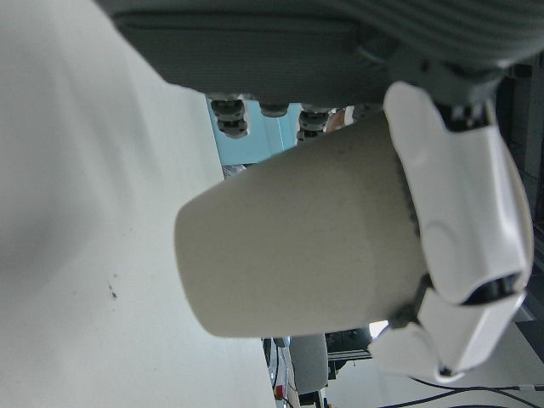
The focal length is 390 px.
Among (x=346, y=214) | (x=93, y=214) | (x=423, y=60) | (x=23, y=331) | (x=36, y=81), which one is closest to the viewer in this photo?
(x=423, y=60)

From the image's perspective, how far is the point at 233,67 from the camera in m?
0.082

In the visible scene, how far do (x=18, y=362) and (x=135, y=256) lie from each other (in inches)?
4.43

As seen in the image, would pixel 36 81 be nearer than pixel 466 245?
No

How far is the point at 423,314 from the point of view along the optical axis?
92 mm

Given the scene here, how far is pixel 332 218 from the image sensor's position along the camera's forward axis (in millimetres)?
106

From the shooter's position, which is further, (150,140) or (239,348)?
(239,348)

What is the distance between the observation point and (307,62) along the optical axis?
0.080m

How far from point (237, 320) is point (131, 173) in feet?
0.618

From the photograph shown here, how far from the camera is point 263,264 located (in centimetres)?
11.3

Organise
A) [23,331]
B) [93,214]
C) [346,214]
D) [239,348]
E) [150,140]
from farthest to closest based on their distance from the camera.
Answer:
[239,348]
[150,140]
[93,214]
[23,331]
[346,214]

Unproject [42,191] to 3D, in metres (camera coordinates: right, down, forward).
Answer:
(-0.111, -0.005, 0.189)

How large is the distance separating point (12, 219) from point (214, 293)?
0.354ft

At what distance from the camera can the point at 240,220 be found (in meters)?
0.117

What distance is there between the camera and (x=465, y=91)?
6.8 cm

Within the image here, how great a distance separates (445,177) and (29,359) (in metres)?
0.181

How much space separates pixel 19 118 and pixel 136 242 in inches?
4.54

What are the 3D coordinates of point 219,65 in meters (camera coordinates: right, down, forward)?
(-0.011, -0.029, 0.082)

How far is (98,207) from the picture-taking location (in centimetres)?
23.3

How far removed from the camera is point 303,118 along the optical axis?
0.175m

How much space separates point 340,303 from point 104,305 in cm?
16.7

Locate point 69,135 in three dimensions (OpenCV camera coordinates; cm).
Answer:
(-11.2, -3.7, 21.5)
